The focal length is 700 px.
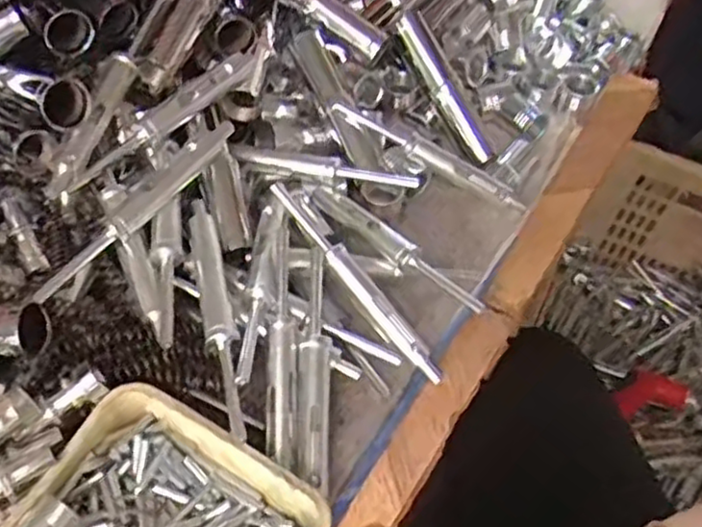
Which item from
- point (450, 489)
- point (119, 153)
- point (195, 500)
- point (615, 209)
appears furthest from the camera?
point (615, 209)

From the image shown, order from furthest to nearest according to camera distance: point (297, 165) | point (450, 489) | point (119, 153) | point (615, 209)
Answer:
point (615, 209) → point (450, 489) → point (297, 165) → point (119, 153)

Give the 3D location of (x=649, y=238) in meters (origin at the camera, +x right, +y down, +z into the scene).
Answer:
(0.459, -0.039, 1.073)

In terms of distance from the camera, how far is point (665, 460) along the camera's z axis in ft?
2.847

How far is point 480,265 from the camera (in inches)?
18.99

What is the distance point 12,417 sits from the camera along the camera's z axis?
33.9 centimetres

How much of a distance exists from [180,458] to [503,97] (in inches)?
14.63

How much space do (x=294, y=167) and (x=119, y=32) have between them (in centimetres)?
14.8

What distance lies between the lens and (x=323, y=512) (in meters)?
0.335

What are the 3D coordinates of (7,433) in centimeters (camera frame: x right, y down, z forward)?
(-16.7, 8.3, 33.9)

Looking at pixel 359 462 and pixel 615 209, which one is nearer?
pixel 359 462

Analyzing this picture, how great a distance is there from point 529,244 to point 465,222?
48 millimetres

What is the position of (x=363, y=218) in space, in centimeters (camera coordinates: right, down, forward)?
(0.8, -3.0, 46.4)

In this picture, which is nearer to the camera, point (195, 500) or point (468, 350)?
point (195, 500)

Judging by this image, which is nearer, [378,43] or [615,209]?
[378,43]

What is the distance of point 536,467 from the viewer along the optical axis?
0.678 metres

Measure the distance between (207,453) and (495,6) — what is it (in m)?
0.435

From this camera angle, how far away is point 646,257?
1.100 meters

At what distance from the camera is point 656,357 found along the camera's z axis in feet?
3.246

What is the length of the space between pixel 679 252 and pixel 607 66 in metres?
0.576

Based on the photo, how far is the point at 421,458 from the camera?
0.400 m

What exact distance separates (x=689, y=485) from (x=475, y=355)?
57.9 cm

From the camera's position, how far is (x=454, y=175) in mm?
505
